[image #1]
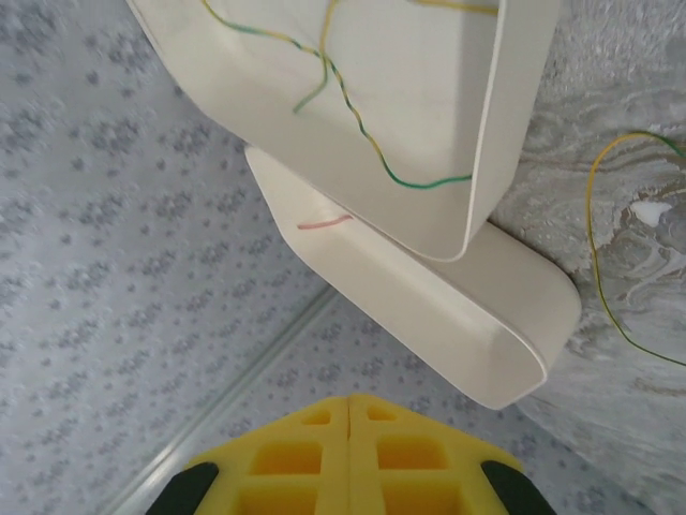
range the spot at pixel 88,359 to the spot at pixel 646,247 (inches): 25
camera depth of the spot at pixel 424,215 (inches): 13
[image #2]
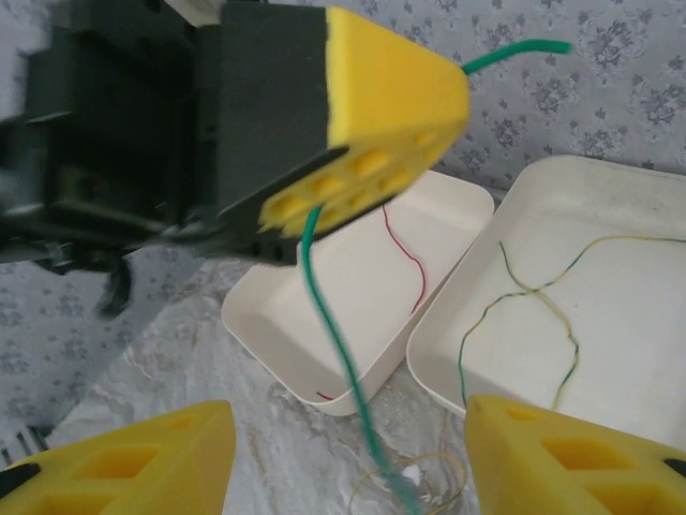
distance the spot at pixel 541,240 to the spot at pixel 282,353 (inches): 15
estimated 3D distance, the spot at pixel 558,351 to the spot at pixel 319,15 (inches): 19
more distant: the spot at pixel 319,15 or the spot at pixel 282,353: spot at pixel 282,353
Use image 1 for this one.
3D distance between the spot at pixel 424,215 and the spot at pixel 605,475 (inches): 24
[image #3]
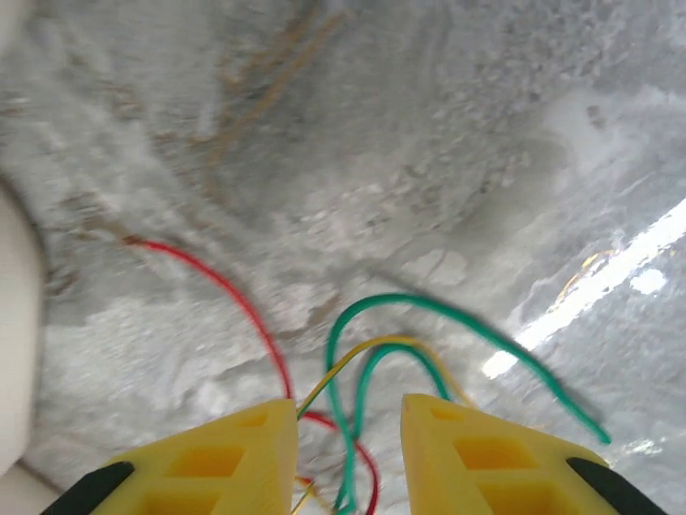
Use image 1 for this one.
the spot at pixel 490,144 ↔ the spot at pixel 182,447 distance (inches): 33
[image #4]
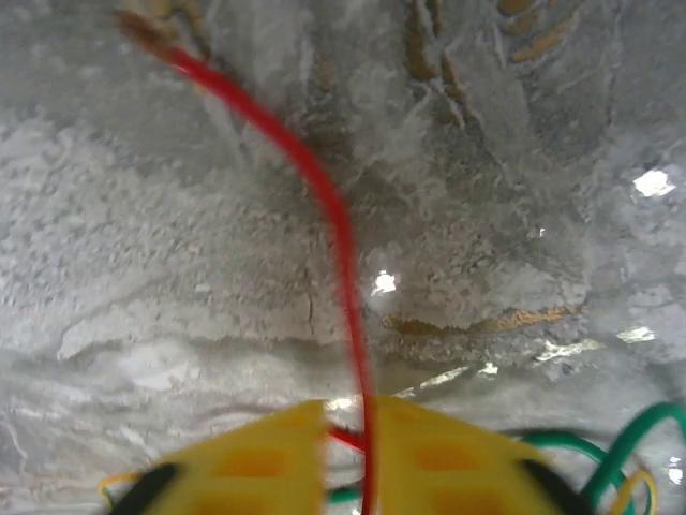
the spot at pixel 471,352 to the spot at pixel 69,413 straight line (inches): 4
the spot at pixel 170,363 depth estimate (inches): 4
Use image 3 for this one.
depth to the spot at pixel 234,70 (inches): 4
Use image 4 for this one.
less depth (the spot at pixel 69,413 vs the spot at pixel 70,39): spot at pixel 70,39
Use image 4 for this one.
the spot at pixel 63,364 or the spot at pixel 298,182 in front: spot at pixel 298,182
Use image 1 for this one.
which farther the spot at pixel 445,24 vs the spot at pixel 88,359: spot at pixel 88,359
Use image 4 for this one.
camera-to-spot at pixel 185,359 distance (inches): 4
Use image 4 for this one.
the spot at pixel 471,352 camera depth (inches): 3
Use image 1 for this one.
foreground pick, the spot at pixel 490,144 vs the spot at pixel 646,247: spot at pixel 490,144
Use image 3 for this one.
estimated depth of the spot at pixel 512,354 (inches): 5
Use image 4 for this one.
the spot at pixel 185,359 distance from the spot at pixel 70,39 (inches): 3
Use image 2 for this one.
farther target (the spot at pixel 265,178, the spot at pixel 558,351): spot at pixel 558,351
